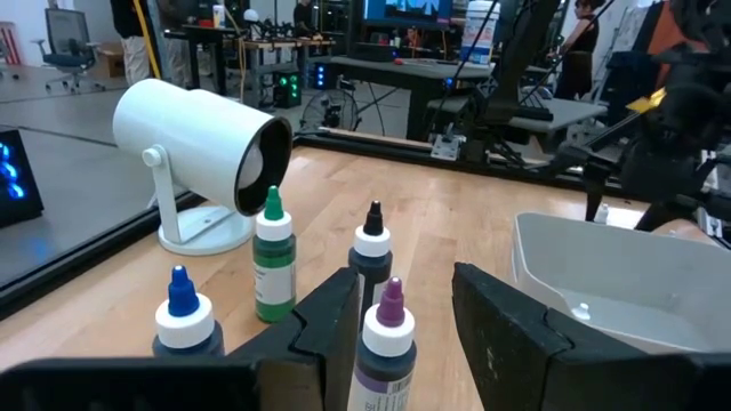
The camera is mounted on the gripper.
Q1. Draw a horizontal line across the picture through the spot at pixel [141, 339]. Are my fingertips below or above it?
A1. above

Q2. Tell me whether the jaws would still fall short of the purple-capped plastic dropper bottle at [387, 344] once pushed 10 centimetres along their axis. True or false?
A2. false

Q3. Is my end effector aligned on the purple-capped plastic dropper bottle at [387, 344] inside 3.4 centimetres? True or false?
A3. false

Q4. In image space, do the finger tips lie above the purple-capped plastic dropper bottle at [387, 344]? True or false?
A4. true

